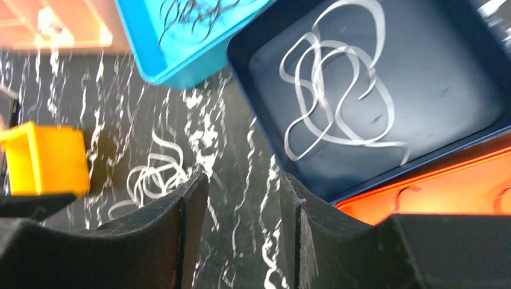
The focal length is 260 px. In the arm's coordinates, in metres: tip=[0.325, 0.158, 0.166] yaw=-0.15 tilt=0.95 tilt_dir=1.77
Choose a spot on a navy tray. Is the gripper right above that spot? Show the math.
Navy tray: pixel (444, 64)
Spot straight below the gripper: (307, 162)
Offset right in the picture ≈ 0.125 m
Offset up in the picture ≈ 0.090 m
Picture right, in the arm's axes = (cos(yaw), sin(yaw)) = (cos(-0.15), sin(-0.15)) = (0.989, -0.149)
Picture up, in the arm's axes = (-sin(yaw), cos(yaw)) = (0.149, 0.989)
Move = offset right × picture right + offset up × picture up = 0.125 × (0.989, -0.149) + 0.090 × (0.149, 0.989) = (0.137, 0.070) m
Target = tip + move = (0.325, 0.158) + (0.137, 0.070) = (0.462, 0.228) m
Distance to move = √(0.137² + 0.070²) = 0.154 m
Lined up (within 0.02 m)? 0.154 ≥ 0.02, so no
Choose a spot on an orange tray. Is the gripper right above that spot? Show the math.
Orange tray: pixel (460, 185)
Spot straight below the gripper: (307, 162)
Offset right in the picture ≈ 0.136 m
Offset up in the picture ≈ -0.017 m
Picture right, in the arm's axes = (cos(yaw), sin(yaw)) = (cos(-0.15), sin(-0.15)) = (0.989, -0.149)
Picture up, in the arm's axes = (-sin(yaw), cos(yaw)) = (0.149, 0.989)
Move = offset right × picture right + offset up × picture up = 0.136 × (0.989, -0.149) + (-0.017) × (0.149, 0.989) = (0.132, -0.037) m
Target = tip + move = (0.325, 0.158) + (0.132, -0.037) = (0.457, 0.121) m
Distance to move = √(0.132² + (-0.037)²) = 0.137 m
Lined up (within 0.02 m)? 0.137 ≥ 0.02, so no
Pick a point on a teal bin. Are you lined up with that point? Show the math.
Teal bin: pixel (187, 44)
Spot straight below the gripper: (307, 162)
Offset right in the picture ≈ -0.155 m
Offset up in the picture ≈ 0.151 m
Picture right, in the arm's axes = (cos(yaw), sin(yaw)) = (cos(-0.15), sin(-0.15)) = (0.989, -0.149)
Picture up, in the arm's axes = (-sin(yaw), cos(yaw)) = (0.149, 0.989)
Move = offset right × picture right + offset up × picture up = -0.155 × (0.989, -0.149) + 0.151 × (0.149, 0.989) = (-0.131, 0.172) m
Target = tip + move = (0.325, 0.158) + (-0.131, 0.172) = (0.194, 0.330) m
Distance to move = √((-0.131)² + 0.172²) = 0.216 m
Lined up (within 0.02 m)? 0.216 ≥ 0.02, so no
